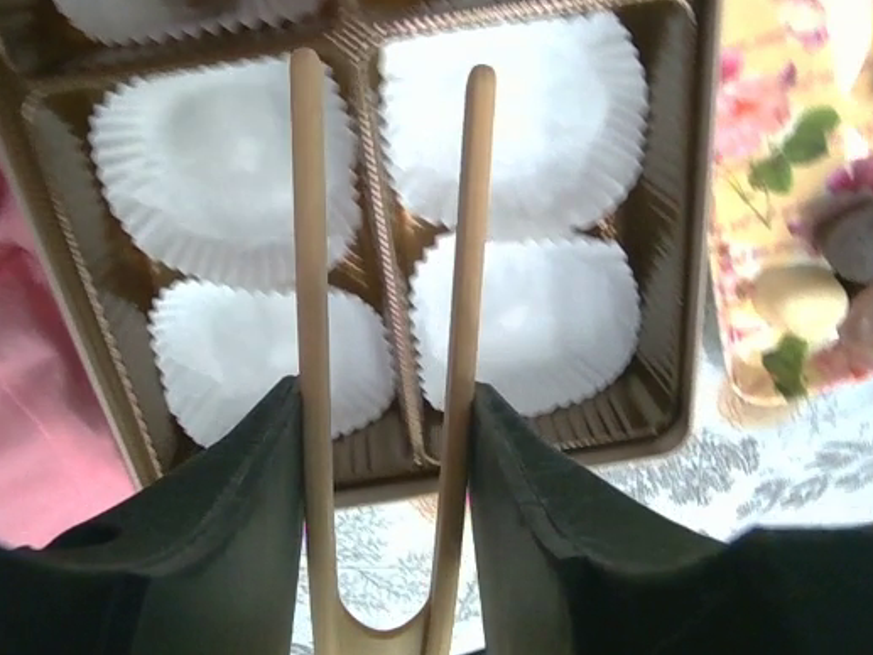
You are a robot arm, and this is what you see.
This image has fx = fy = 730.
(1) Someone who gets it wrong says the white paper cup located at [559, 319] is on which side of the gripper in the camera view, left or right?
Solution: Left
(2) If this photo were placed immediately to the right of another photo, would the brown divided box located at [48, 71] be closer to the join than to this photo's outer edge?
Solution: Yes
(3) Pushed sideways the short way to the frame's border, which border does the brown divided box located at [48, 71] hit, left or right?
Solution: Left
